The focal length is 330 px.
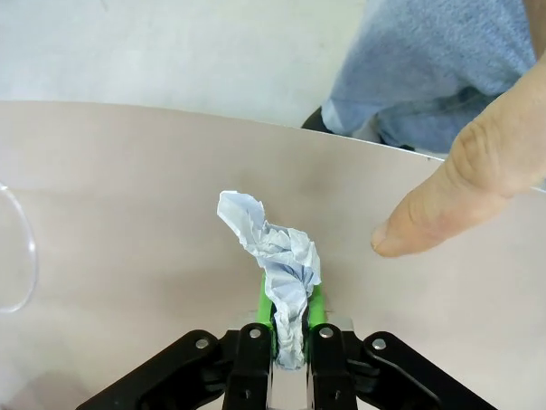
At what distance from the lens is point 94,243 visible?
0.161 metres

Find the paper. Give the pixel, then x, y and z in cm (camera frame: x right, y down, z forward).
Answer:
[278, 244], at (0.2, 1.6, 13.2)

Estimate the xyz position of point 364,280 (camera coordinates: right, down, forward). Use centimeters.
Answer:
(4.9, 4.0, 16.7)

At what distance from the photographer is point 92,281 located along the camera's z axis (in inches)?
6.42

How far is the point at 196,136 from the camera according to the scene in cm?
15.7

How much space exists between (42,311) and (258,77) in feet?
3.122

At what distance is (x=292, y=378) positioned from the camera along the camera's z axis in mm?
170

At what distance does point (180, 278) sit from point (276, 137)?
0.286ft

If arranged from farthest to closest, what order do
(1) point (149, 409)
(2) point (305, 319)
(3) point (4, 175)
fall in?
(3) point (4, 175)
(2) point (305, 319)
(1) point (149, 409)

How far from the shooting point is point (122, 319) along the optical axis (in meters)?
0.166

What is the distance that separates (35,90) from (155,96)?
1.764 ft

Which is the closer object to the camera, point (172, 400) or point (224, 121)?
point (172, 400)

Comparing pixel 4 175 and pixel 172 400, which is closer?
pixel 172 400

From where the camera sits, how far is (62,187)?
0.157 metres

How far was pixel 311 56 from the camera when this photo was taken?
98.1cm

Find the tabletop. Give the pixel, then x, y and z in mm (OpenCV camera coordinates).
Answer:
(117,189), at (-81, -8, 158)

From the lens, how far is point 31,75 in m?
0.968

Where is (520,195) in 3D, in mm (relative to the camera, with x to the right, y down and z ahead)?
(155, -7, 165)

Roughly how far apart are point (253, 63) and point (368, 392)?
40.38 inches
